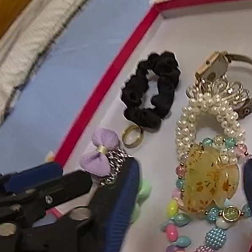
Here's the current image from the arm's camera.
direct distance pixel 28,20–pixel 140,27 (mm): 484
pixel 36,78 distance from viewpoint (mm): 532
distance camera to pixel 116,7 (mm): 466
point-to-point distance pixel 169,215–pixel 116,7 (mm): 411
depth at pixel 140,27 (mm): 320
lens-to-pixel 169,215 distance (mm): 178
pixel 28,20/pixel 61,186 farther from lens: pixel 28,20
